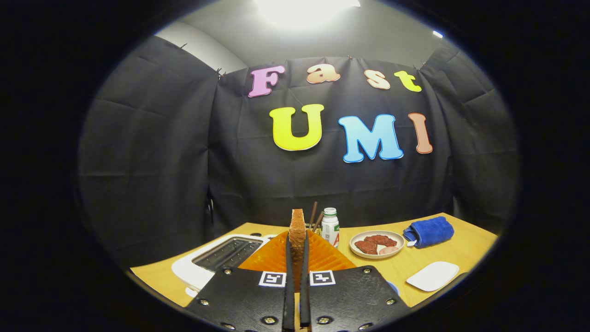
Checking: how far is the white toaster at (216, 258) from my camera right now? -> 0.203m
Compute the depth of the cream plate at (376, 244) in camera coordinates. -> 0.454m
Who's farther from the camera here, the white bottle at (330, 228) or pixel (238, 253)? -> the white bottle at (330, 228)
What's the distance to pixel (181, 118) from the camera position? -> 0.664m
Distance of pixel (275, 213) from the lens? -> 0.833m
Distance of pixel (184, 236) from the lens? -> 0.633m
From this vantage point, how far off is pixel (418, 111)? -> 0.713m
